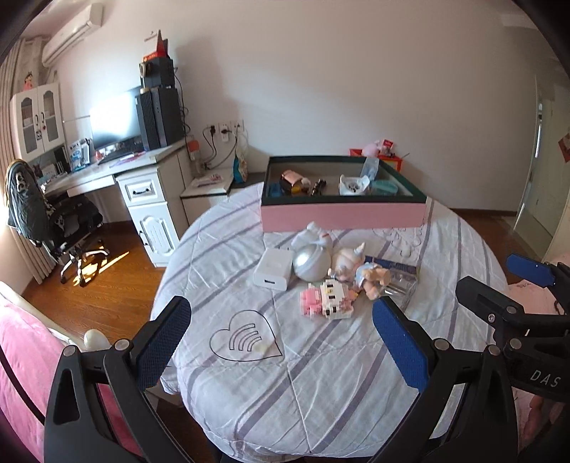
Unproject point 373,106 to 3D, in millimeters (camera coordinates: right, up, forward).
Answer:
(649, 889, 1236)

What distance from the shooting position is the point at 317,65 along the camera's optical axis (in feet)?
3.60

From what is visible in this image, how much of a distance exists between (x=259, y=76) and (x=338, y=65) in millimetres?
528

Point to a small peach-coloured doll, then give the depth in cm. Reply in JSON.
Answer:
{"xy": [371, 280], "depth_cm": 20.4}

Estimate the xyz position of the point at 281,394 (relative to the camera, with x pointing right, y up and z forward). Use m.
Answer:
(0.001, -0.131, 0.144)

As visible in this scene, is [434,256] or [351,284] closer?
[351,284]

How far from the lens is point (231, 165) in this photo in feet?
4.78

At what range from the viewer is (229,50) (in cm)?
102.1

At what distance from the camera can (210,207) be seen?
124.0 centimetres

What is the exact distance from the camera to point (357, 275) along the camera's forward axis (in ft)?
0.73

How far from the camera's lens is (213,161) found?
4.715ft

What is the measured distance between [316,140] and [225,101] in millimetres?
673

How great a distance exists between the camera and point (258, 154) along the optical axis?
144.1 centimetres

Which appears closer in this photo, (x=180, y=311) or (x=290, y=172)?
(x=180, y=311)

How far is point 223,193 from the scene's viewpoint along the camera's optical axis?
119.0 cm

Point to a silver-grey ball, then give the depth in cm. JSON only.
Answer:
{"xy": [311, 263], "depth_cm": 23.3}

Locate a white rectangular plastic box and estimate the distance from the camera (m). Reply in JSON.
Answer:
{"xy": [273, 268], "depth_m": 0.247}

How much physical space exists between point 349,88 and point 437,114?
0.78m

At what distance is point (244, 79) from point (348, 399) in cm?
154.4

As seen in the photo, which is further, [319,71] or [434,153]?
[434,153]

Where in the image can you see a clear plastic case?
[401, 289]
